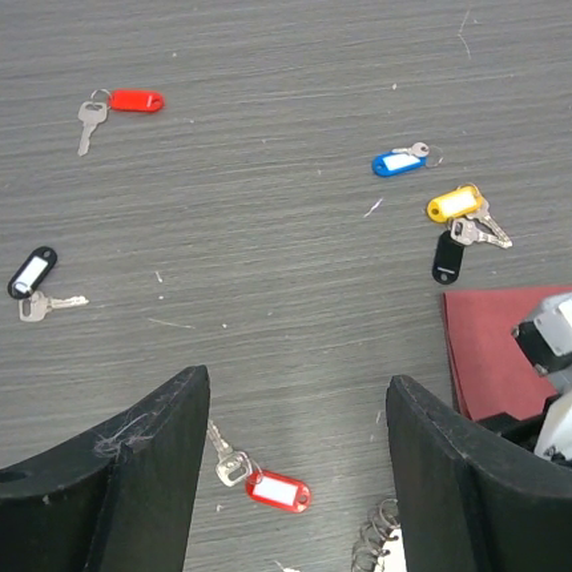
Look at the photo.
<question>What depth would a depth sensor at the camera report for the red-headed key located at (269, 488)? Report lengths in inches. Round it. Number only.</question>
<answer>15</answer>
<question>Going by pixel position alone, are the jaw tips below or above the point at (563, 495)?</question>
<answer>above</answer>
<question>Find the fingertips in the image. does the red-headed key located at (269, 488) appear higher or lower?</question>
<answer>lower</answer>
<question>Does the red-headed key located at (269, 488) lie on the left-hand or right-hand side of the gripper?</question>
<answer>left</answer>
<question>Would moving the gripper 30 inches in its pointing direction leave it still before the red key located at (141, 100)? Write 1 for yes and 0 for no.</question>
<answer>0</answer>
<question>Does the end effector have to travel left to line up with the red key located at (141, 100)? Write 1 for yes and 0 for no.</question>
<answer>1</answer>
